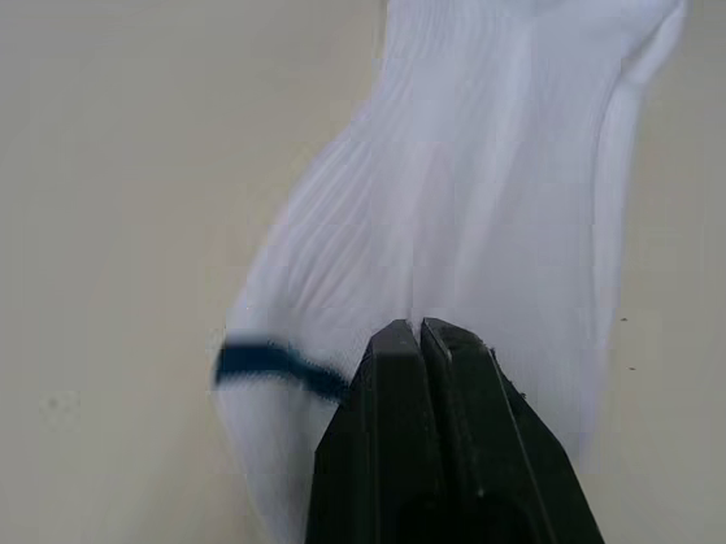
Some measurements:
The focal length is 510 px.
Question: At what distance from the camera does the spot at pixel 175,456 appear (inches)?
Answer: Approx. 3.9 inches.

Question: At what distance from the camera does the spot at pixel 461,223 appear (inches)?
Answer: Approx. 4.5 inches.

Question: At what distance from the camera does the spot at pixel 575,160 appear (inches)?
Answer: Approx. 4.9 inches.

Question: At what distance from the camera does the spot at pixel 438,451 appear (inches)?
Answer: Approx. 2.4 inches.

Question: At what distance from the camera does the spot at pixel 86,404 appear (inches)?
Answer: Approx. 4.5 inches.

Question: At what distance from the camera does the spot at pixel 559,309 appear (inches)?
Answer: Approx. 4.2 inches.

